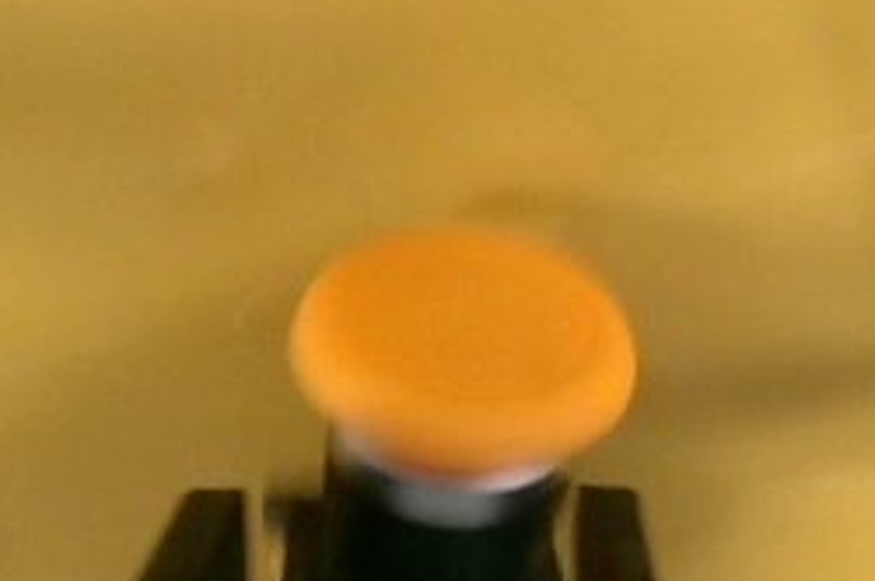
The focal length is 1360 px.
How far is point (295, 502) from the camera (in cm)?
16.7
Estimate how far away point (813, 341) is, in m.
0.186
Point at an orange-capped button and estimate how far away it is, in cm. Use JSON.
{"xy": [460, 358], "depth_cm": 14.5}
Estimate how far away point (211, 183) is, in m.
0.178
